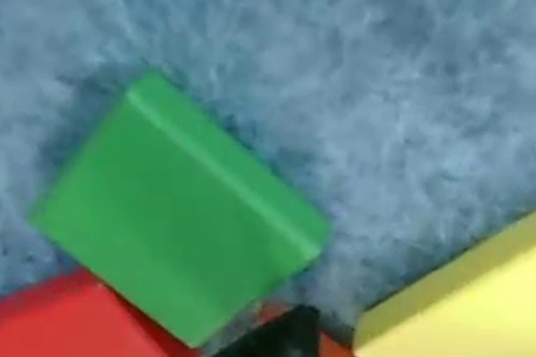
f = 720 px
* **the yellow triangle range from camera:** 11.3 cm
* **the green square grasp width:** 3.5 cm
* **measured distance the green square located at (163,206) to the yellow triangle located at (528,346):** 6.0 cm
